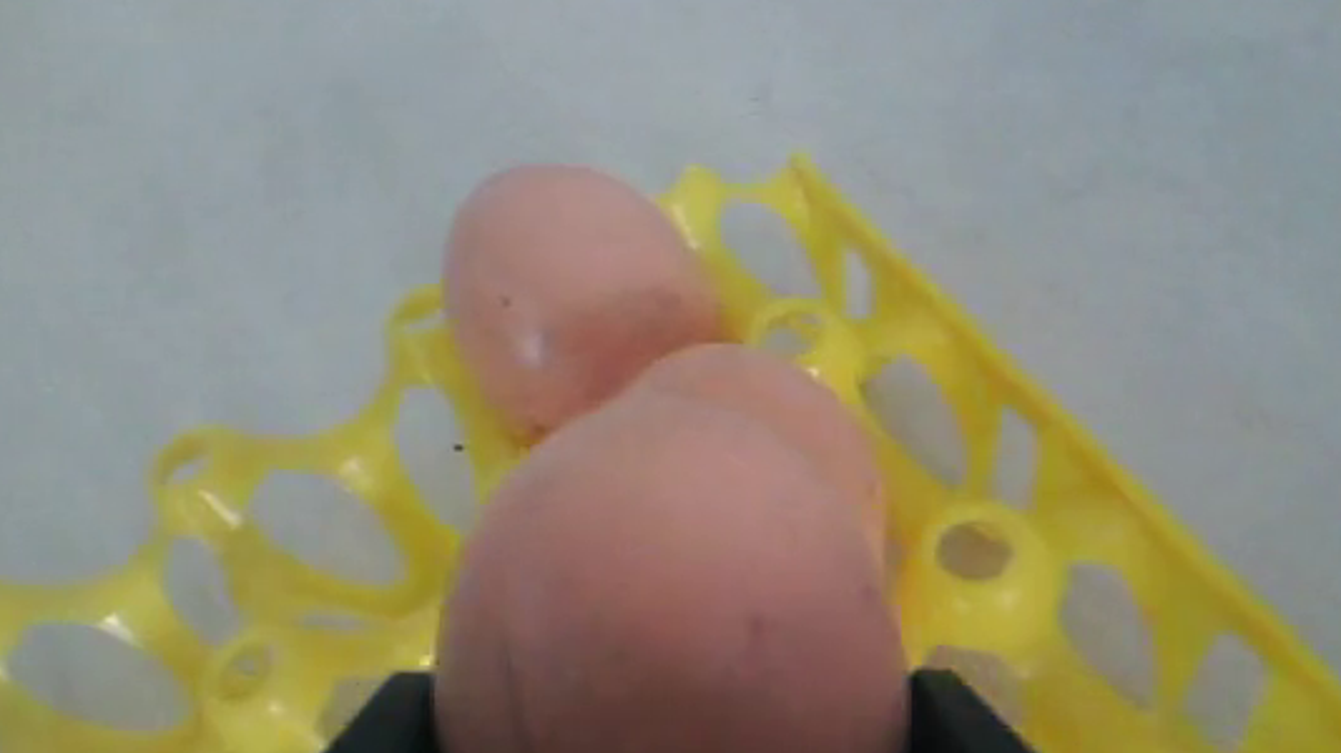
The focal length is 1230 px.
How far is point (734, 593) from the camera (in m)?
0.098
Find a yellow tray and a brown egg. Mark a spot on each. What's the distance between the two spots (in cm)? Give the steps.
Yellow tray: pixel (1045, 583), depth ≈ 16.8 cm
Brown egg: pixel (671, 699), depth ≈ 9.6 cm
Offset in the image plane ≈ 5.0 cm
Depth offset = 16.8 - 9.6 = 7.2 cm
Total distance = sqrt(offset in the image plane^2 + depth offset^2) = sqrt(5.0^2 + 7.2^2) = 8.8 cm
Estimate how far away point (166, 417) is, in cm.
29.3
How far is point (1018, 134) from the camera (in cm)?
26.6
